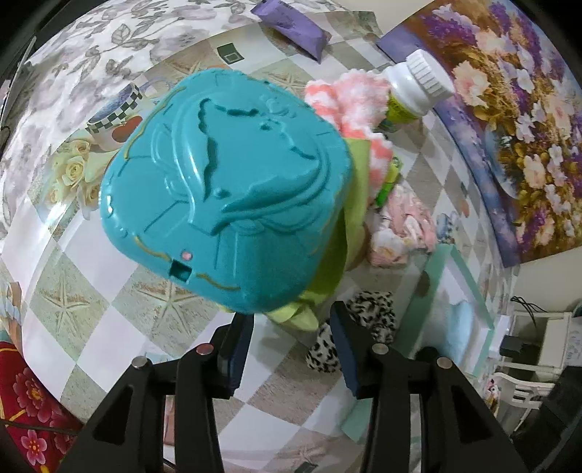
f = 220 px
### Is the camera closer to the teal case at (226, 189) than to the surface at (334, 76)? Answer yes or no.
yes

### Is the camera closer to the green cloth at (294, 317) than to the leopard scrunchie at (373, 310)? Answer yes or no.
yes

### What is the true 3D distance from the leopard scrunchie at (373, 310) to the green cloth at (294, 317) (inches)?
2.7 in

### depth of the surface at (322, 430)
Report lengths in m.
0.165 m

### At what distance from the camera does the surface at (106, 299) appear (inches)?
4.4 in

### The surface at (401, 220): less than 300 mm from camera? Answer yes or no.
yes

